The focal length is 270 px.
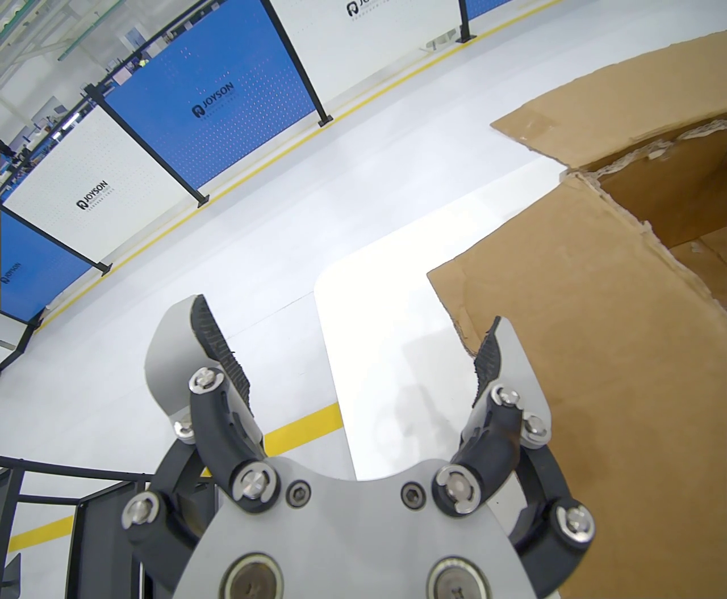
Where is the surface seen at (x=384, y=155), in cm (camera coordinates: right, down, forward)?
(20.4, -98.5, 175.3)

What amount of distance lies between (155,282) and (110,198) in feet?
3.558

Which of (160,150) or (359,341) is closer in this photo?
(359,341)

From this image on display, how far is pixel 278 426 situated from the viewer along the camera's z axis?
108.5cm

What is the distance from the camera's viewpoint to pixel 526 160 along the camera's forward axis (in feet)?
4.164

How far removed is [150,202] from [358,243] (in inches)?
92.44

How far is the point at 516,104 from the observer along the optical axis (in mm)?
1520

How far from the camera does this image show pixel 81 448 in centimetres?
143.9

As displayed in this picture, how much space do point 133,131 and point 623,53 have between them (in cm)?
353.4

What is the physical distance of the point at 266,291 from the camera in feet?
4.977

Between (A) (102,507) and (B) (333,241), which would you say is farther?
(B) (333,241)

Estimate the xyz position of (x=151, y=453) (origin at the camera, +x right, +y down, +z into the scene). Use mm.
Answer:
(-946, 694, 1222)

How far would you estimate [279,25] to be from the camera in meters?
1.864

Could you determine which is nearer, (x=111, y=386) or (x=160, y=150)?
(x=111, y=386)

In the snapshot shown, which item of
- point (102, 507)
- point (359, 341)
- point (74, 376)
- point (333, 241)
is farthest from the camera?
point (74, 376)

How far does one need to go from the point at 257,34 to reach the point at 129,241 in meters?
2.327

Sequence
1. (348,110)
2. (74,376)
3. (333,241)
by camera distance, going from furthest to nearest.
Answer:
(348,110) → (74,376) → (333,241)

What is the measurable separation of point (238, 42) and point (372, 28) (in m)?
1.046

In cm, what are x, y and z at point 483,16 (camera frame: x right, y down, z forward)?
(114.5, -254.3, 216.8)

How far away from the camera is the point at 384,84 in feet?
7.790

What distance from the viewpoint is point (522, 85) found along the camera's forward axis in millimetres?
1602

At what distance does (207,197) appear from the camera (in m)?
2.590

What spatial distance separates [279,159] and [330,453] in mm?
2383
